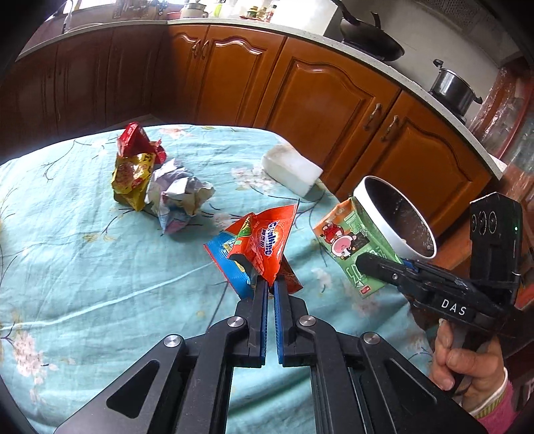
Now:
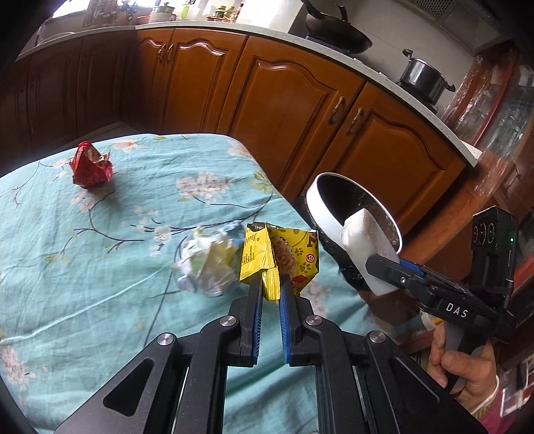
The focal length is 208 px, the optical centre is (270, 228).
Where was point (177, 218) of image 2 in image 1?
[237, 206]
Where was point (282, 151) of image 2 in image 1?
[318, 153]
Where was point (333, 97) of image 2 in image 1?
[370, 104]
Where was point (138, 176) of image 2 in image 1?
[191, 161]
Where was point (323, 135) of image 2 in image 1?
[359, 140]
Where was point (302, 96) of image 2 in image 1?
[339, 100]
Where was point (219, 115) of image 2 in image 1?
[255, 113]
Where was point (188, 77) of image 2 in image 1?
[223, 74]
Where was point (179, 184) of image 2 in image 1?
[235, 174]
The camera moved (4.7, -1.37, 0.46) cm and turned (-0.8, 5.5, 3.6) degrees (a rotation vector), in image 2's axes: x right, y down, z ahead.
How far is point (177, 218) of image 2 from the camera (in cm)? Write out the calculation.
Same point in image 1: (237, 206)
Lens distortion: too large to triangulate
Estimated depth ≈ 22.7 cm
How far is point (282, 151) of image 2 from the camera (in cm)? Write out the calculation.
Same point in image 1: (318, 153)
Lens distortion: too large to triangulate
Estimated depth ≈ 75.9 cm
